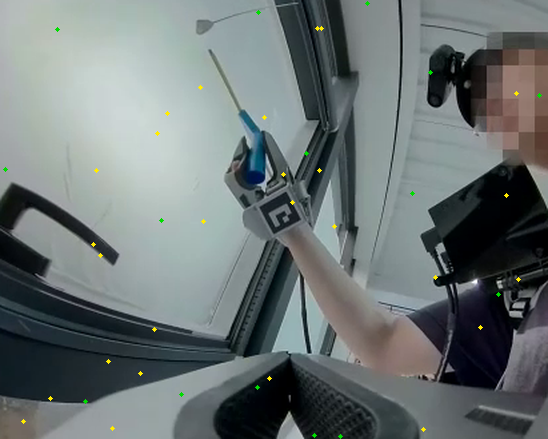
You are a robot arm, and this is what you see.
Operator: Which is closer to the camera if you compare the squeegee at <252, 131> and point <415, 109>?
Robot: squeegee at <252, 131>
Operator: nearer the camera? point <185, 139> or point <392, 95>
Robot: point <185, 139>
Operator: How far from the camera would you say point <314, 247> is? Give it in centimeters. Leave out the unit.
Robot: 28.6
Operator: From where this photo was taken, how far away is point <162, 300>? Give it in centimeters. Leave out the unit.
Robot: 29.0
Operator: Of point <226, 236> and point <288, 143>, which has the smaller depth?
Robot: point <226, 236>
